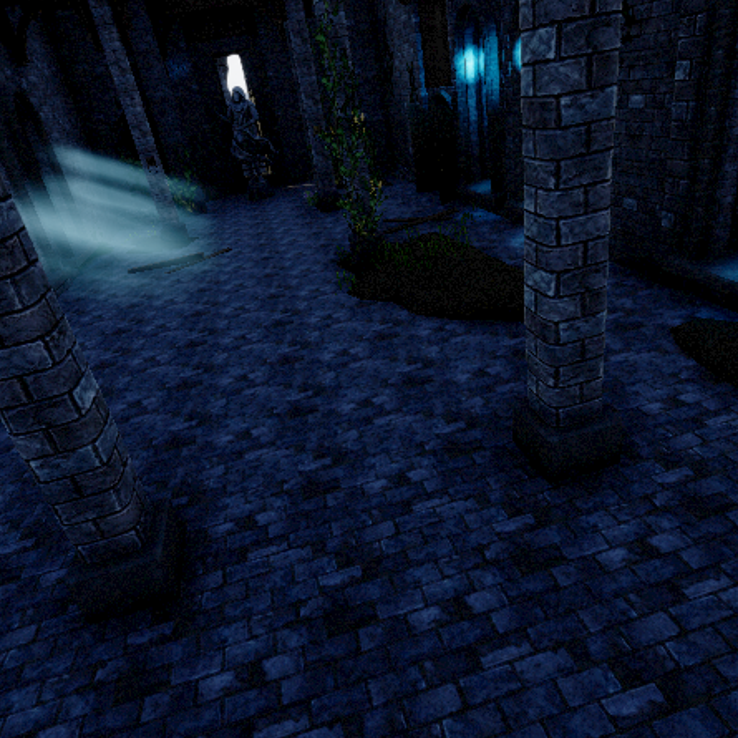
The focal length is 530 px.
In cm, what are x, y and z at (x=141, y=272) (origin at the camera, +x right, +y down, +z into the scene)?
(-598, -255, 1385)

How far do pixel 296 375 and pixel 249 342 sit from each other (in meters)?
1.67

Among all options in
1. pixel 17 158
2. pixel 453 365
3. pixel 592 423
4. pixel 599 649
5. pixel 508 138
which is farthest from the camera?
pixel 17 158

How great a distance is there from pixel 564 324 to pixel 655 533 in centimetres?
177

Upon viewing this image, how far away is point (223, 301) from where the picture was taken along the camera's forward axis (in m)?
10.8

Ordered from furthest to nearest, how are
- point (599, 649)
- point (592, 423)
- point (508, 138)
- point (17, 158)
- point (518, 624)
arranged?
point (17, 158) → point (508, 138) → point (592, 423) → point (518, 624) → point (599, 649)

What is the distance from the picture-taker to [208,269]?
13093 millimetres

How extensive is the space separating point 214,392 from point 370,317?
9.38 ft

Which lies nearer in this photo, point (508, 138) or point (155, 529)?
point (155, 529)

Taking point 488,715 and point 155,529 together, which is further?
point 155,529

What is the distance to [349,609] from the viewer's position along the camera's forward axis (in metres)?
4.02

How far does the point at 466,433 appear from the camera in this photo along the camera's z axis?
566 cm

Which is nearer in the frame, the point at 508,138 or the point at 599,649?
the point at 599,649

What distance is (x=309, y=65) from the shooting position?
49.3ft

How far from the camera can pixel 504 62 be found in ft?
35.8

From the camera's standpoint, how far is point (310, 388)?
23.1ft

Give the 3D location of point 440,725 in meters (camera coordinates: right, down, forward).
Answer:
(0.42, 2.12, 3.23)

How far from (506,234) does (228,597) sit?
32.1 feet

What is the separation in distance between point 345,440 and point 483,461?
1536mm

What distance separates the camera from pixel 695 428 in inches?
203

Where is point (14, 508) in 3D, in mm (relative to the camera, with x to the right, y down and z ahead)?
(-3844, 1497, 5766)

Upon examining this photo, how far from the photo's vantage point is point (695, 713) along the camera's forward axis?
3.07m

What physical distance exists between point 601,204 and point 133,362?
751 centimetres
